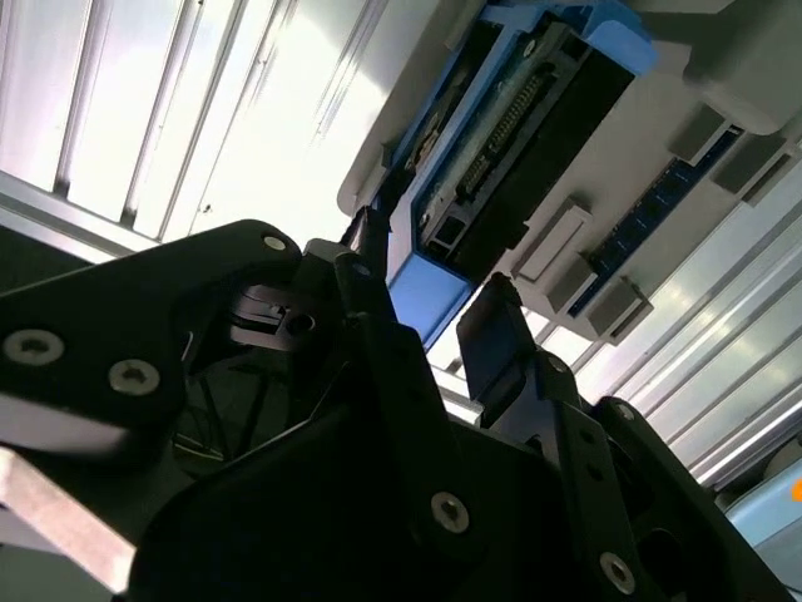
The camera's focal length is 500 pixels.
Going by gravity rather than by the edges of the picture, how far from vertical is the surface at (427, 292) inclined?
85 degrees
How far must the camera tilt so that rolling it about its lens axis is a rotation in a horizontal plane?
31 degrees
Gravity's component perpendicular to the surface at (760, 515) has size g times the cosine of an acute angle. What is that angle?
3 degrees
